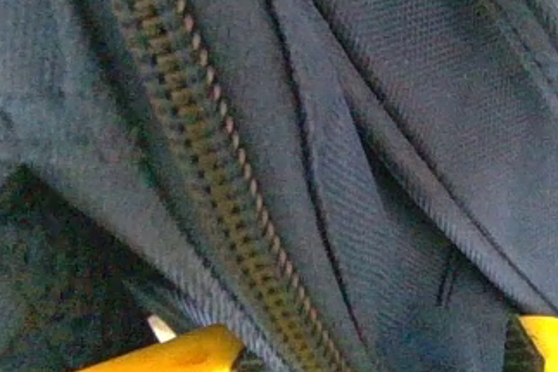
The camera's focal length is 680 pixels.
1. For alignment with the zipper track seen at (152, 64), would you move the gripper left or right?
left
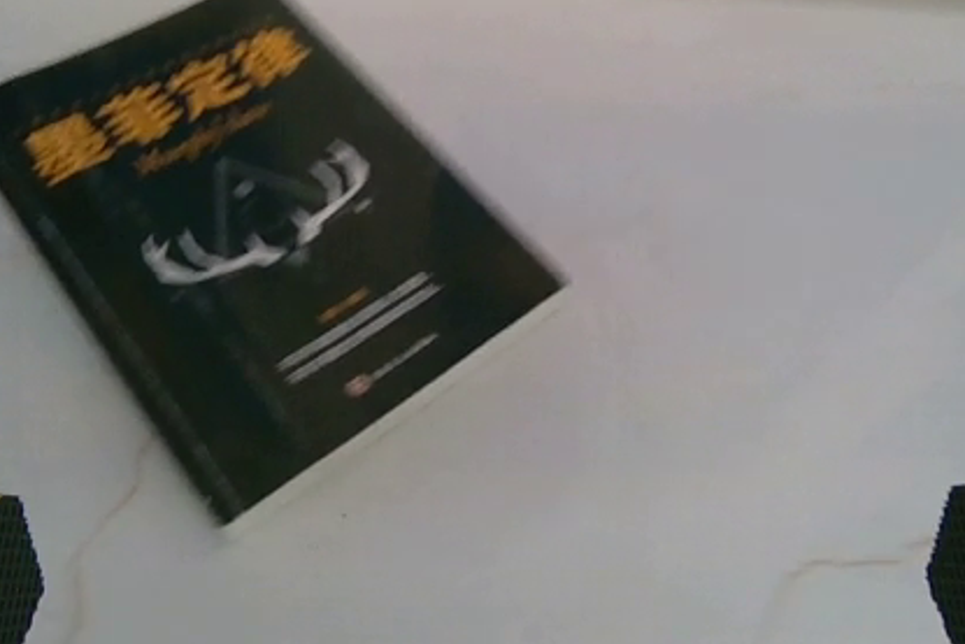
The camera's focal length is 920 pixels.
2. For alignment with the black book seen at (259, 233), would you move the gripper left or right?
left
